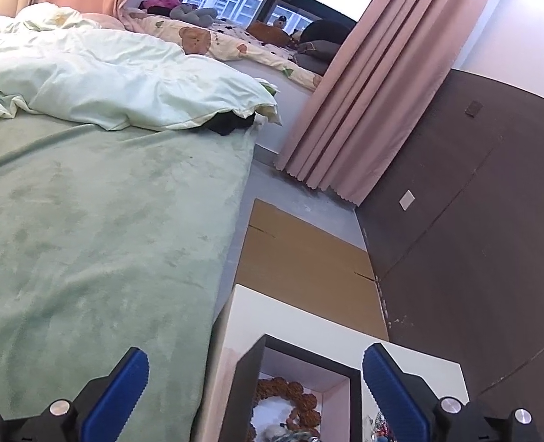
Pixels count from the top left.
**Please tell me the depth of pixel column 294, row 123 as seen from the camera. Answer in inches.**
65 in

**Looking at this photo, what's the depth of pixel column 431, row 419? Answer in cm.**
6 cm

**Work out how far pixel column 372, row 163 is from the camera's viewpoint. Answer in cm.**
166 cm

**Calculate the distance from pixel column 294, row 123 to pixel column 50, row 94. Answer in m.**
1.40 m

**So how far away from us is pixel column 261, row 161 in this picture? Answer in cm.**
182 cm

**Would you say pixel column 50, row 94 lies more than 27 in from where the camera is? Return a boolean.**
false

